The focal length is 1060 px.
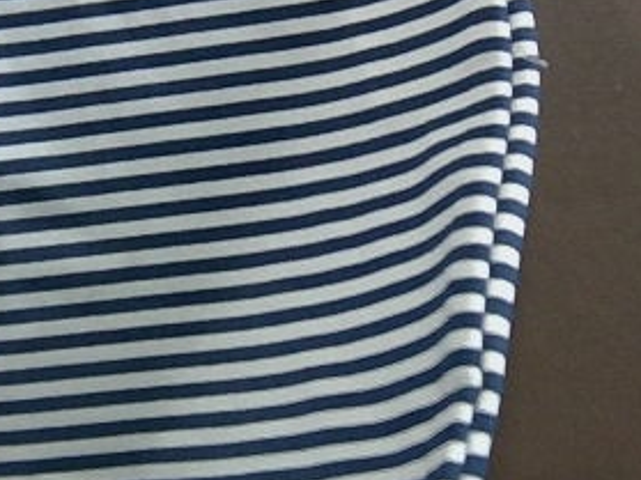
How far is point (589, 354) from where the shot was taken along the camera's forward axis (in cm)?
21.3

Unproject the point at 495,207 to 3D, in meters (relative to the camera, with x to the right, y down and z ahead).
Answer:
(0.034, -0.006, 0.205)

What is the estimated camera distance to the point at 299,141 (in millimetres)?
218

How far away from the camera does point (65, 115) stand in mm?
227

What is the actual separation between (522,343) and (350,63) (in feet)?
0.220

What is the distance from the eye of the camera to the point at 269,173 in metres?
0.219

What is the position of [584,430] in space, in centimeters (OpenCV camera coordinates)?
(5.2, 3.8, 21.2)

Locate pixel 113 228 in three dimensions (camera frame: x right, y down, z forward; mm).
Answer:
(-43, -2, 223)

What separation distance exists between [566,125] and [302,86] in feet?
0.179

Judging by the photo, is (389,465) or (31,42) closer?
(389,465)

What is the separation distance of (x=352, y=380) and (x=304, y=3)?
0.078m

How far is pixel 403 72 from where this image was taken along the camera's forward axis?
0.217 m

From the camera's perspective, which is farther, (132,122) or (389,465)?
(132,122)

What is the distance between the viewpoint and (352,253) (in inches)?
8.44

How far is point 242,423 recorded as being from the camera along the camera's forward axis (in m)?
0.213

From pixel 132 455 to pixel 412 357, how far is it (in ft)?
0.197

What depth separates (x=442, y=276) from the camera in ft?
0.679

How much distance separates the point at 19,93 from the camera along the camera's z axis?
0.747 ft
